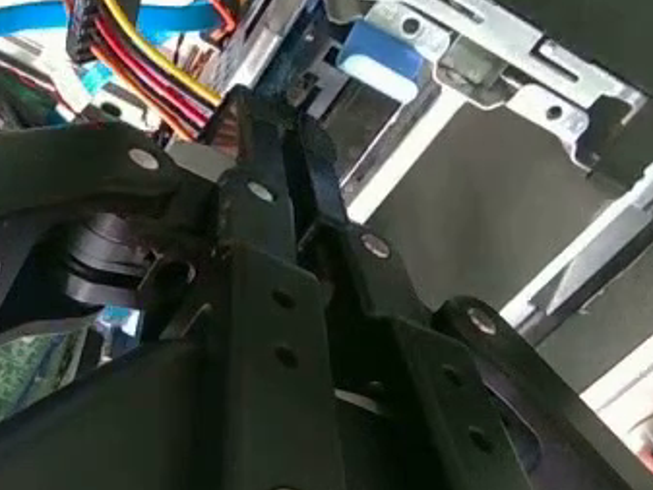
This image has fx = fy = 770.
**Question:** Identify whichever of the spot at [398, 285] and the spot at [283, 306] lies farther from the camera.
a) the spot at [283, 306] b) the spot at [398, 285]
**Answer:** b

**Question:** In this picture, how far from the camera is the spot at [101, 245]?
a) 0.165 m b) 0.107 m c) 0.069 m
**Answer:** b

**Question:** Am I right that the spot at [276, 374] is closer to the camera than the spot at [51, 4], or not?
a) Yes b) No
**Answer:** a

